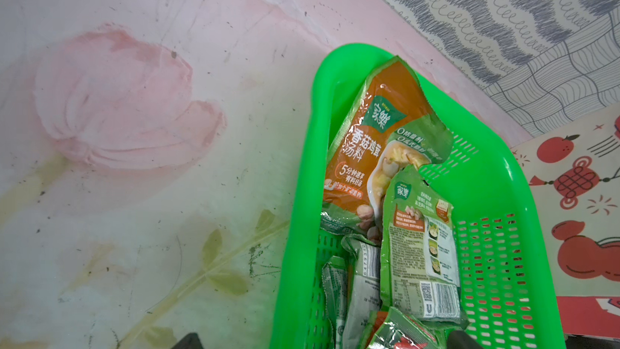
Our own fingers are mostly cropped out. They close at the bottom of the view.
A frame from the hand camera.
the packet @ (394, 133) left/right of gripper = right
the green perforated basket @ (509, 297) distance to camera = 24.9 cm
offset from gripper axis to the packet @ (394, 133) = right by 6.6 cm, up by 3.3 cm
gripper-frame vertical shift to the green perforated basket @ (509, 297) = down by 10.2 cm
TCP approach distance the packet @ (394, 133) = 18.2 cm
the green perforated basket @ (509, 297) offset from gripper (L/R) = right by 18.1 cm
